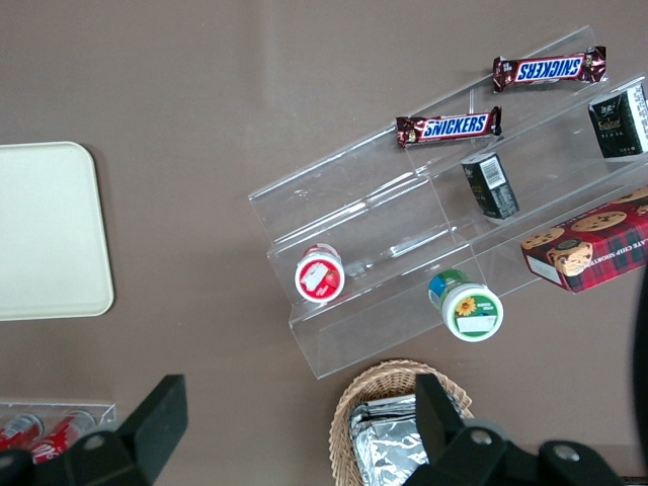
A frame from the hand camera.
Query: For this image, determine the depth of the spot at pixel (448, 50). Use cm.
Result: 54.0 centimetres
Query: Work out which of the spot at pixel (222, 434) and the spot at pixel (176, 394) is closer to the camera.
Result: the spot at pixel (176, 394)
Query: What's the as-the-crow-flies distance from the spot at pixel (222, 434) to the spot at pixel (448, 50)? Use cm.
Result: 65.8 centimetres
Query: Quick one: depth of the spot at pixel (270, 344)? Use cm.
Result: 61.4 centimetres
Query: What's the distance between the spot at pixel (270, 344) and the spot at pixel (176, 394)? Use cm.
Result: 49.8 centimetres
Query: Distance of the spot at pixel (207, 41) from the lens? Use cm.
Result: 54.0 centimetres
Query: Measure the straight-line distance from the spot at pixel (199, 411) to the spot at pixel (461, 201). Use cm.
Result: 51.0 centimetres
Query: Let me know the depth of the spot at pixel (461, 201). Use cm.
Result: 57.5 centimetres
